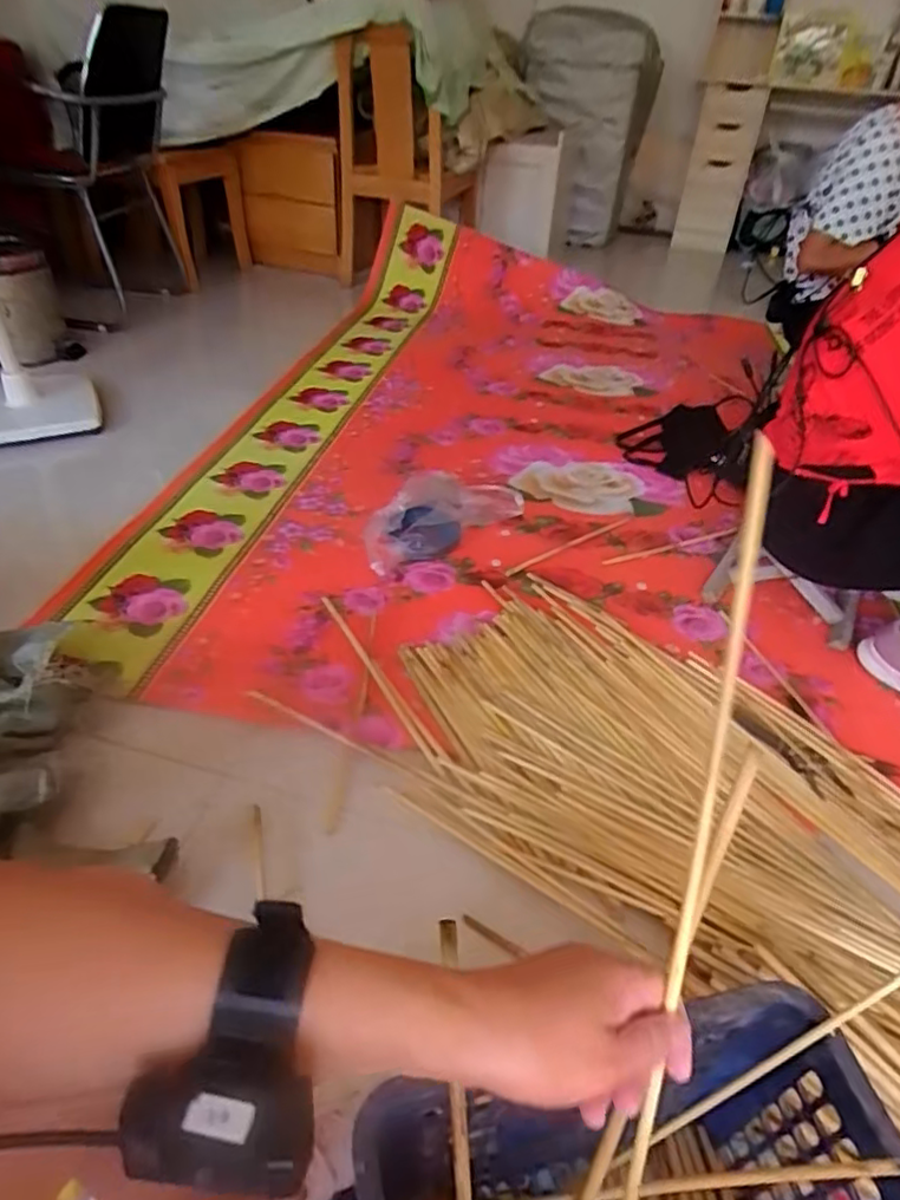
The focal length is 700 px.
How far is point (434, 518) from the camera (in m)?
1.425
